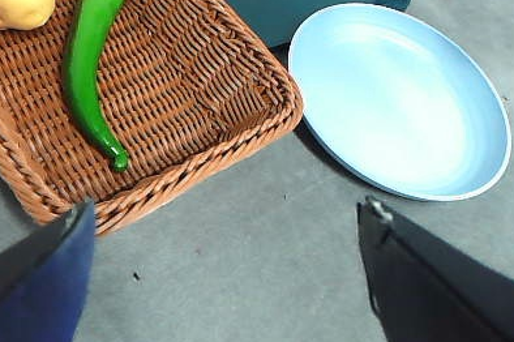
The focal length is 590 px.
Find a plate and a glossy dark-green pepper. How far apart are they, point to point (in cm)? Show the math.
Plate: at (403, 107), depth ~ 51.4 cm
Glossy dark-green pepper: at (102, 0), depth ~ 42.6 cm
Gap in the image plane ~ 25.5 cm
Depth gap = 51.4 - 42.6 = 8.8 cm
Straight-line distance = sqrt(gap in the image plane**2 + depth gap**2) = sqrt(25.5**2 + 8.8**2) = 27.0 cm
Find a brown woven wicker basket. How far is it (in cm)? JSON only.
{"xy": [195, 92], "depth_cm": 44.0}
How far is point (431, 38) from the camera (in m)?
0.553
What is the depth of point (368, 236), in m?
0.124
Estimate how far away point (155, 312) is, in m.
0.352
